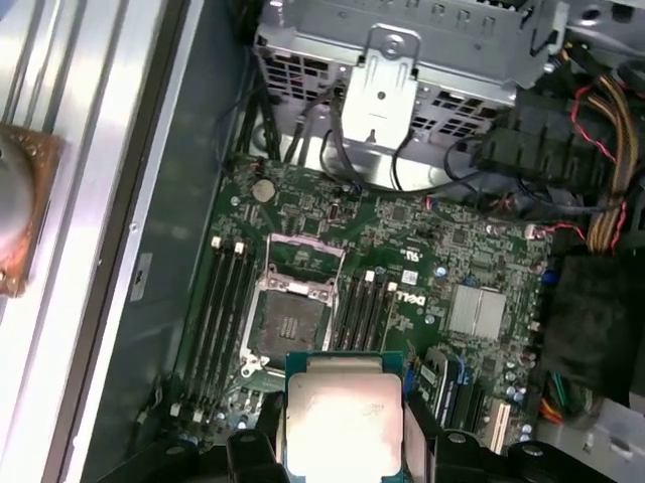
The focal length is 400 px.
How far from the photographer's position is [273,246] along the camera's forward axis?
14.17 inches

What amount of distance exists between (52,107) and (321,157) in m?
0.267

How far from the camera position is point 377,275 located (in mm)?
344

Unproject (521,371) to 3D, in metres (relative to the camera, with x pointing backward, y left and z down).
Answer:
(-0.355, -0.180, 0.112)

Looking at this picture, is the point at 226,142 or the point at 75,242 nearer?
the point at 226,142

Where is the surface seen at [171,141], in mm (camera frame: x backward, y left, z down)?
(-222, 83, -59)

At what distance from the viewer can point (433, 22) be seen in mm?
285

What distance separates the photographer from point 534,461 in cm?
9.9

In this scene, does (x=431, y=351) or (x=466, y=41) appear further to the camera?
(x=431, y=351)

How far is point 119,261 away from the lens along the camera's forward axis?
20.8 centimetres

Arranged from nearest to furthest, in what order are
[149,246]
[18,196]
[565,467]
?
[565,467]
[149,246]
[18,196]

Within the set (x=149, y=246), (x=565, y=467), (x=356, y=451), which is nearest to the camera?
(x=565, y=467)

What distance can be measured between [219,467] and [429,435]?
60 mm

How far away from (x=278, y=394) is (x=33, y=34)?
17.46 inches

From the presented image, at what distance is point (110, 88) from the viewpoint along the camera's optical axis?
0.384 m

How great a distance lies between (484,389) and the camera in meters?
0.348

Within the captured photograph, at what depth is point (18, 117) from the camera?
1.255 ft

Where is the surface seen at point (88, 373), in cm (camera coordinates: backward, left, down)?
(-20.6, 12.1, 6.6)

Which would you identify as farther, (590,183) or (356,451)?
(590,183)

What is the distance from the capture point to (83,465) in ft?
0.673

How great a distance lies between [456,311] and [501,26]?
22.5 centimetres

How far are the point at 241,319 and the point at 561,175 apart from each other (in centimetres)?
28.1

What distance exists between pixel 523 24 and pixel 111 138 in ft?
1.191
